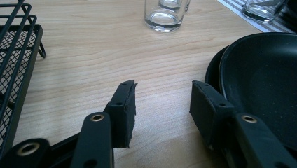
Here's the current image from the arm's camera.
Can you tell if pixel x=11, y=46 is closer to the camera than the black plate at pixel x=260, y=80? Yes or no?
Yes
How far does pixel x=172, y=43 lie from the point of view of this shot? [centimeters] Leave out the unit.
20.3
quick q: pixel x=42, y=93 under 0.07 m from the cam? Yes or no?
No
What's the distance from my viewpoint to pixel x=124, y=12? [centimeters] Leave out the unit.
25.1
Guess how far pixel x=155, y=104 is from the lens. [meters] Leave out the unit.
0.138
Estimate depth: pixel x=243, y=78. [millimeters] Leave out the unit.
140
